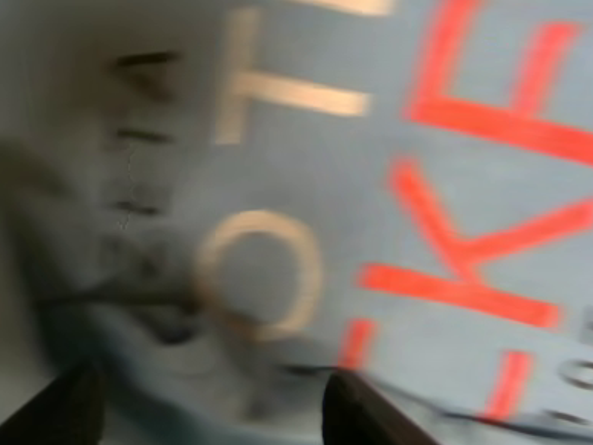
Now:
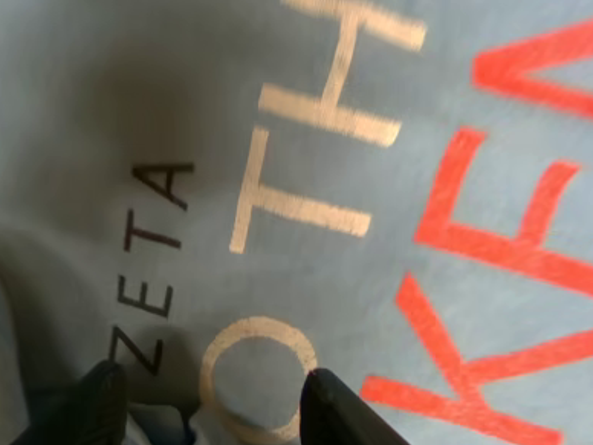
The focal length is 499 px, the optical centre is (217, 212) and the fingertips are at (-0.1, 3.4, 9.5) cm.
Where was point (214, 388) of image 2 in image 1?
[214, 286]
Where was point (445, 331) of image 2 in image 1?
[441, 211]
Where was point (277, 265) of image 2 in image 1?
[270, 155]
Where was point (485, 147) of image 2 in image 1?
[477, 12]
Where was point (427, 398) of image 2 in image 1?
[424, 281]
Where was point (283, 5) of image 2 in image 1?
out of view
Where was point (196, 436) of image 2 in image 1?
[200, 332]
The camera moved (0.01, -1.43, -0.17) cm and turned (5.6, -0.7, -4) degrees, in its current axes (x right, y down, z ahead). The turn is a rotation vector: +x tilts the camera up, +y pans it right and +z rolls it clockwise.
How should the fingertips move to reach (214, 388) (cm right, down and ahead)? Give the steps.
Match in image 1: (214, 286)
Lens distortion: small
With the camera's turn undone = (214, 286) rotated by (-5.6, 0.7, 4) degrees = (213, 337)
Parallax in y = 337 - 388 = -51 px
Pixels from centre = 337 - 212 = 125 px
Depth = (focal length × move down - pixels from centre × move ahead) / parallax = (499 × (-1.43) - 125 × (-0.17)) / (-51) = (-713.57 - (-21.25)) / (-51) = -692.32 / (-51) = 13.6 cm
Right of the camera = (x - centre x) × depth / focal length = (214 - 217) × 13.6 / 499 = -0.1 cm
Down from the camera = (y - centre y) × depth / focal length = (388 - 212) × 13.6 / 499 = 4.8 cm
Offset = (right, down, depth) - fingertips = (-0.1, 4.8, 13.6) - (-0.1, 3.4, 9.5) = (0.0, 1.4, 4.1) cm
If I closed now, would that point be between the fingertips? no
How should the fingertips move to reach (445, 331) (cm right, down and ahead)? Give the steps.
Match in image 1: (441, 211)
Lens distortion: small
With the camera's turn undone = (441, 211) rotated by (-5.6, 0.7, 4) degrees = (448, 276)
Parallax in y = 276 - 331 = -55 px
Pixels from centre = 276 - 212 = 64 px
Depth = (focal length × move down - pixels from centre × move ahead) / parallax = (499 × (-1.43) - 64 × (-0.17)) / (-55) = (-713.57 - (-10.88)) / (-55) = -702.69 / (-55) = 12.8 cm
Right of the camera = (x - centre x) × depth / focal length = (445 - 217) × 12.8 / 499 = 5.8 cm
Down from the camera = (y - centre y) × depth / focal length = (331 - 212) × 12.8 / 499 = 3.1 cm
Offset = (right, down, depth) - fingertips = (5.8, 3.1, 12.8) - (-0.1, 3.4, 9.5) = (5.9, -0.3, 3.3) cm
If I closed now, would that point be between the fingertips? no
